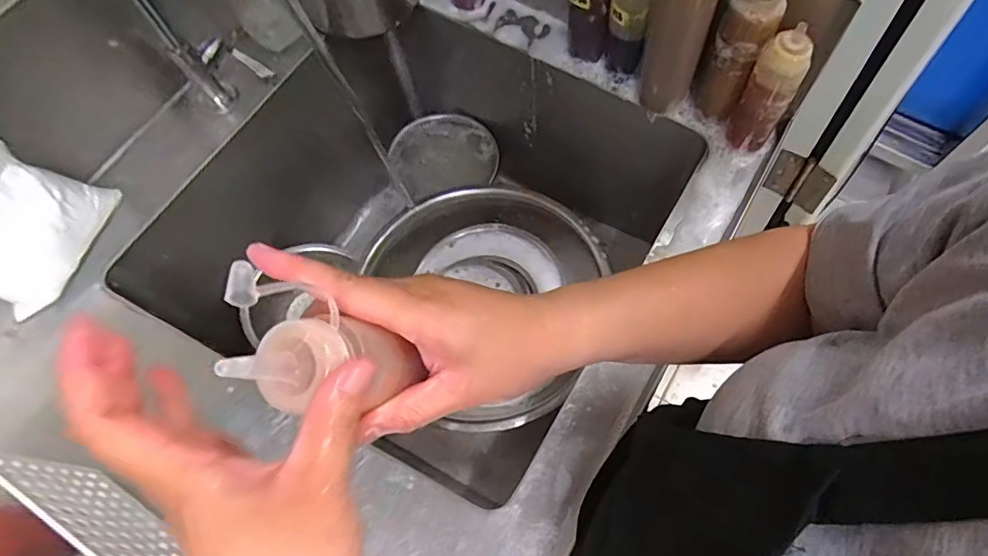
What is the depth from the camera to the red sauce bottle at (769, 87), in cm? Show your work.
Edges: (803, 23), (740, 150)
Real span across the view: about 15.5 cm
Span in pixels = sqrt((803 - 740)^2 + (150 - 23)^2) = 142 px
Focal length: about 530 px
Distance = focal length * real span / span in pixels = 530 * 15.5 / 142 = 57.9 cm
